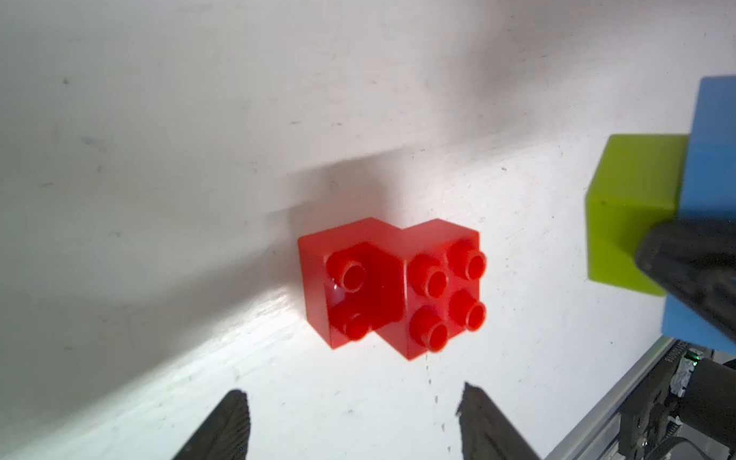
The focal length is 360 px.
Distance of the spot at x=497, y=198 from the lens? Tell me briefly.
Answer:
The camera sees the spot at x=497, y=198 at a depth of 17.3 cm.
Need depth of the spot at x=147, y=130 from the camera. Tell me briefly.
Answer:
The spot at x=147, y=130 has a depth from the camera of 9.1 cm.
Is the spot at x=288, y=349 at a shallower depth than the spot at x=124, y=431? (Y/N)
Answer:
N
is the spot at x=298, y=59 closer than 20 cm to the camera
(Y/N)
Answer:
Y
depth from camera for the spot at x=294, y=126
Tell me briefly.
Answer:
The spot at x=294, y=126 has a depth from the camera of 11.0 cm.
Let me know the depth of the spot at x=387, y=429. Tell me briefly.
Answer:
In camera coordinates, the spot at x=387, y=429 has a depth of 16.8 cm.
